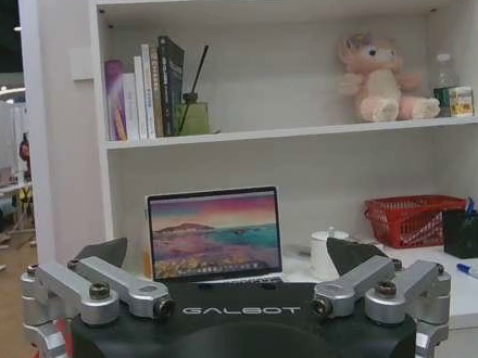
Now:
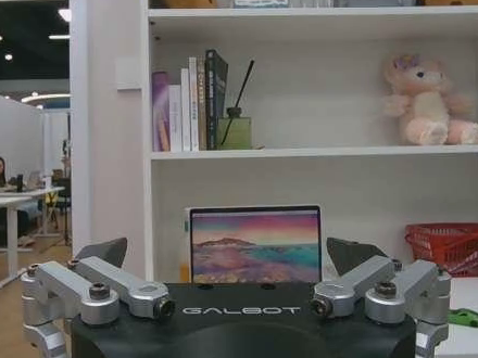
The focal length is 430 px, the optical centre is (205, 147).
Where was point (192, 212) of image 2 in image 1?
[150, 199]
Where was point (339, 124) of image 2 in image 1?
[297, 105]
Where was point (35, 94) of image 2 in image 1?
[4, 89]
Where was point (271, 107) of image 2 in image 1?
[228, 92]
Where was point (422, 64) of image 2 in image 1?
[374, 42]
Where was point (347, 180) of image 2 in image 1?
[306, 160]
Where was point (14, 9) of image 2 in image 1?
out of view
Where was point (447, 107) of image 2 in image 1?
[398, 84]
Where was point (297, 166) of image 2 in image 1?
[257, 148]
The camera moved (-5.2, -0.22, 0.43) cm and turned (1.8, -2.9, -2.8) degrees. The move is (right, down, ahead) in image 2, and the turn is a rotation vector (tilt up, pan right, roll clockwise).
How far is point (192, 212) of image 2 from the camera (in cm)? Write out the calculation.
In image 1: (150, 199)
Lens distortion: small
Corrected for the turn = (150, 199) rotated by (-1.8, 2.9, 2.8) degrees = (169, 210)
Disparity in x = 169 - 192 = -23 px
Pixels from centre = 169 - 205 = -36 px
Depth = (focal length * move right - pixels from centre * move ahead) / disparity = (430 * (-5.2) - (-36) * 0.43) / (-23) = (-2236 - (-15.48)) / (-23) = -2220.52 / (-23) = 96.5 cm
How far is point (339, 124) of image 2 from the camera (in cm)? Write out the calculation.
In image 1: (297, 105)
Lens distortion: small
Corrected for the turn = (297, 105) rotated by (-1.8, 2.9, 2.8) degrees = (321, 123)
Disparity in x = 321 - 339 = -18 px
Pixels from centre = 321 - 205 = 116 px
Depth = (focal length * move right - pixels from centre * move ahead) / disparity = (430 * (-5.2) - 116 * 0.43) / (-18) = (-2236 - 49.88) / (-18) = -2285.88 / (-18) = 127.0 cm
